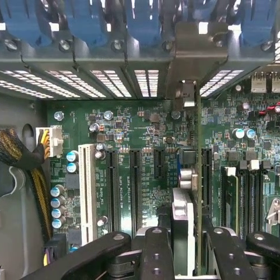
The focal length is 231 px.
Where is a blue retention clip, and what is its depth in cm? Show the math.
Location: (141, 24)
Edge pixels: (127, 23), (159, 21)
Span in the image = sqrt((159 - 127)^2 + (23 - 21)^2) = 32 px
Actual span: about 1.1 cm
Depth = focal length * actual span / span in the image = 231 * 1.1 / 32 = 7.9 cm
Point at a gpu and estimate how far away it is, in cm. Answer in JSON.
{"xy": [186, 221], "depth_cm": 12.1}
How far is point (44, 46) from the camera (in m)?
0.09
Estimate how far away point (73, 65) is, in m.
0.10
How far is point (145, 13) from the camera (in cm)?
7.9
